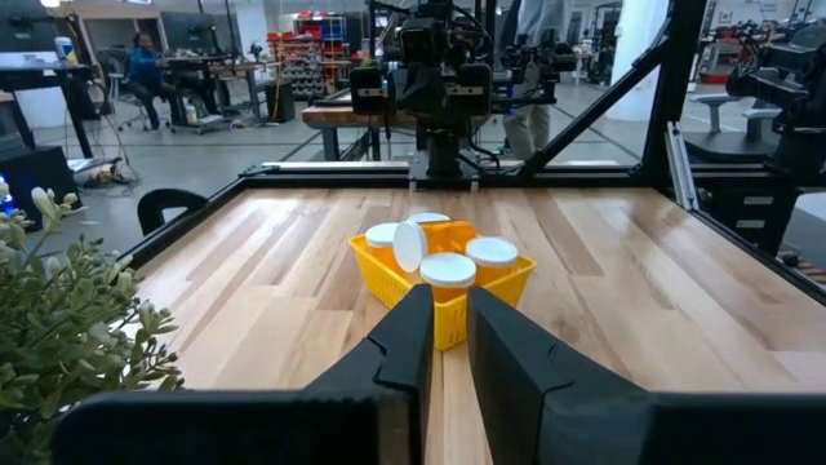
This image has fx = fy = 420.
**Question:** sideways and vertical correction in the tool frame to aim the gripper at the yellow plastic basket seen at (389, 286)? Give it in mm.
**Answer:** left: 34 millimetres; down: 112 millimetres

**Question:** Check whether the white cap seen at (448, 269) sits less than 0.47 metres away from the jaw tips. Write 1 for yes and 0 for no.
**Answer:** 1

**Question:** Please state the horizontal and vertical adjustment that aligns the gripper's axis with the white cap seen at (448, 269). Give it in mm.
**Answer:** right: 15 millimetres; down: 84 millimetres

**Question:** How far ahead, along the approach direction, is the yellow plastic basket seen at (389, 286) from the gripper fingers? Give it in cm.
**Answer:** about 23.6 centimetres

